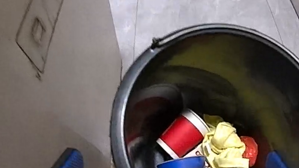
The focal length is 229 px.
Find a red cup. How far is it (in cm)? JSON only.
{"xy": [182, 134], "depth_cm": 40.1}
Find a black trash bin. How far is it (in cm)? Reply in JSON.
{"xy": [119, 131], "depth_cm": 21.0}
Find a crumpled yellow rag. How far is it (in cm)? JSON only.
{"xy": [226, 147], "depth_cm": 38.1}
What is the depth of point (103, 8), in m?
0.61
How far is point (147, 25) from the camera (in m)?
1.10
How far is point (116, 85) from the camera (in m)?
0.86
